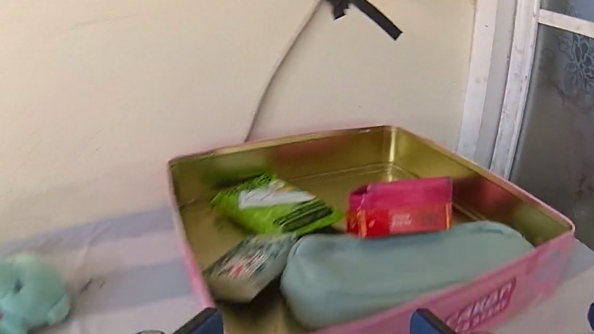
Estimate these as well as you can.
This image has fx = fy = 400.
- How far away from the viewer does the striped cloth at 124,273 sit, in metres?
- 0.346 m
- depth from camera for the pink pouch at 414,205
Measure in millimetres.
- 341 mm
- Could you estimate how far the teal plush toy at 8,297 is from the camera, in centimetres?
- 23.9 cm
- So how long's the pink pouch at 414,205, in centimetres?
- 9.7 cm
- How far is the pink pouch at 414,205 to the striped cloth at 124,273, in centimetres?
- 27.5 cm
